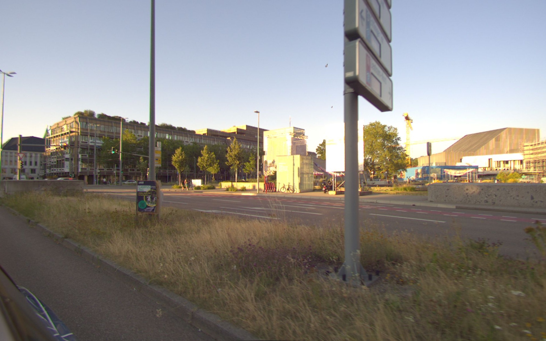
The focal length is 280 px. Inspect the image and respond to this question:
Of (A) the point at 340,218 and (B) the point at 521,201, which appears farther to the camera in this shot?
(B) the point at 521,201

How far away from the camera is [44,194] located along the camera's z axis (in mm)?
13862

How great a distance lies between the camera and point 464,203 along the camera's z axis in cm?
1943

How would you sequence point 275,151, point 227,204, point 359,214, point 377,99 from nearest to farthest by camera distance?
point 377,99 → point 359,214 → point 227,204 → point 275,151

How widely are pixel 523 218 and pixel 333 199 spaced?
12399 millimetres

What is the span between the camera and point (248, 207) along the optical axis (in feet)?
50.4

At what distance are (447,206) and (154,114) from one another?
1715cm

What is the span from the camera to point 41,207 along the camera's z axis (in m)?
10.1

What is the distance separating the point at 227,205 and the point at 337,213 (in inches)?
272

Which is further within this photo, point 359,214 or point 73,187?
point 73,187

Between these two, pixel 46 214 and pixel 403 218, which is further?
pixel 403 218

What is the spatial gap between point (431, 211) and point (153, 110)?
1382cm

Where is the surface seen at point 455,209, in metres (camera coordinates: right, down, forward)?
(10.61, 2.23, 16.13)

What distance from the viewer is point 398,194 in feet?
94.5

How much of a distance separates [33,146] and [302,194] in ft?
106

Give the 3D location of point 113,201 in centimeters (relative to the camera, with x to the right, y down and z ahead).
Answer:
(-707, 142, 1292)

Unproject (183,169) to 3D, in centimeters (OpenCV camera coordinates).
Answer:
(-1418, -2, 4705)

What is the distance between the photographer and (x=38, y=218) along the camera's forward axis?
8.65 m

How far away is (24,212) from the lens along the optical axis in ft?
33.0

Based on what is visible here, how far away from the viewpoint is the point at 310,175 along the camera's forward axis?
33.5 meters

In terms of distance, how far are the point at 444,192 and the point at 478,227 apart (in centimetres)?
1279

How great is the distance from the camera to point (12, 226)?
851 centimetres

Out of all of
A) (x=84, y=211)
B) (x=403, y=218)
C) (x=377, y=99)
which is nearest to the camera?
(x=377, y=99)
